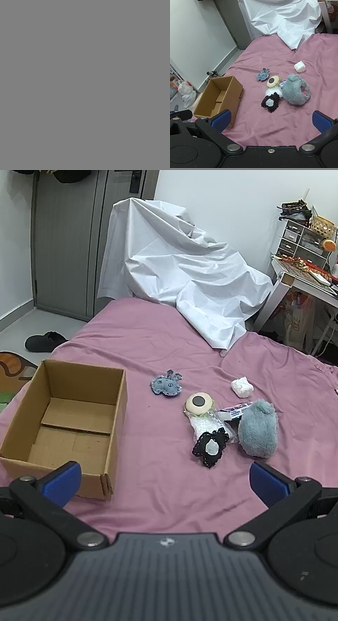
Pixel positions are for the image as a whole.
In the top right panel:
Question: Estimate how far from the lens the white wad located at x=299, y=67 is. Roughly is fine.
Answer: 51 cm

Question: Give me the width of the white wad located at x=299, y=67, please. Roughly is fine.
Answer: 4 cm

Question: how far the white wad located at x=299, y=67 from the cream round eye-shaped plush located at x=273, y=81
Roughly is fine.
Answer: 12 cm

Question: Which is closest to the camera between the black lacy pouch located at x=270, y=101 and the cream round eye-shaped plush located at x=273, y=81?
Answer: the black lacy pouch

